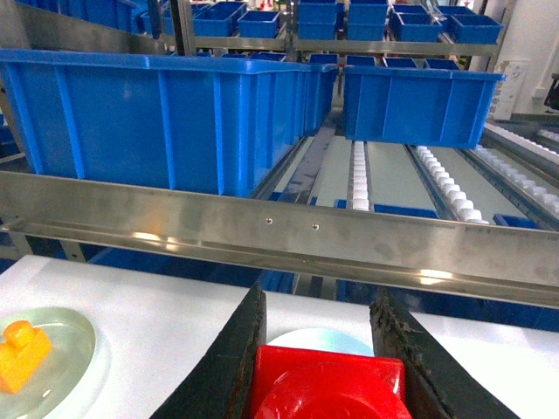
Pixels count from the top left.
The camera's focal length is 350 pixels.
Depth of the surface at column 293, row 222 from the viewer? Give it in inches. Looks like 16.8 in.
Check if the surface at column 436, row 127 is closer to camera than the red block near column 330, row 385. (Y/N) N.
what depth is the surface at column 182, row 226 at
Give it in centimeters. The depth is 45.6 cm.
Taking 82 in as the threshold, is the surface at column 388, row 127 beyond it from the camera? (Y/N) N.
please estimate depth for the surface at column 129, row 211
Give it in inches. 18.2 in, roughly.
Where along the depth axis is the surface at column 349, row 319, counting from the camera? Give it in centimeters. Looks like 50.0 cm.
